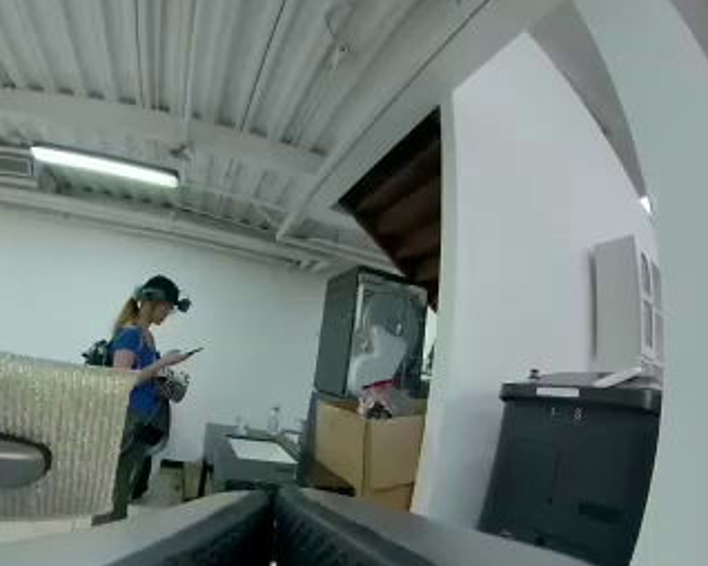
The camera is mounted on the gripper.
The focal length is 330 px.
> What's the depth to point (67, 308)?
Roughly 2.73 meters from the viewpoint.
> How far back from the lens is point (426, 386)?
That's 2.33 meters.
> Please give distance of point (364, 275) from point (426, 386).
The distance is about 0.89 meters.
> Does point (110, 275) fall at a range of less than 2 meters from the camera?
no
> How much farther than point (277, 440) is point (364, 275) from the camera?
Close to 0.50 meters.
